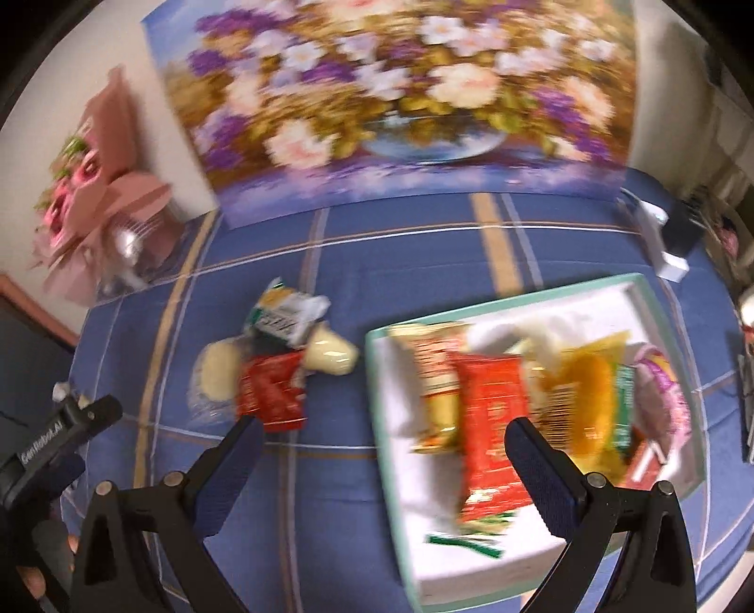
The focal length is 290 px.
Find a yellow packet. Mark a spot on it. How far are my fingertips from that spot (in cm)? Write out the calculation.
Where the fingertips would meet: at (383, 411), depth ≈ 12.9 cm
Yellow packet: at (430, 343), depth ≈ 20.6 cm
Ahead = object depth − fingertip depth = 20.6 − 12.9 = 7.7 cm
Right of the fingertips ≈ 3.4 cm
Down from the fingertips ≈ -2.8 cm
Total distance = √(ahead² + right² + down²) = √(7.7² + 3.4² + (-2.8)²) = 8.9 cm
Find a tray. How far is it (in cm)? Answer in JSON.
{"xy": [443, 577], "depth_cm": 16.3}
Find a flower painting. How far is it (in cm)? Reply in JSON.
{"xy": [302, 105], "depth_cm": 24.3}
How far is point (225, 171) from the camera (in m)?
0.31
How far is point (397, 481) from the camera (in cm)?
20.4
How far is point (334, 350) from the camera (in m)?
0.24
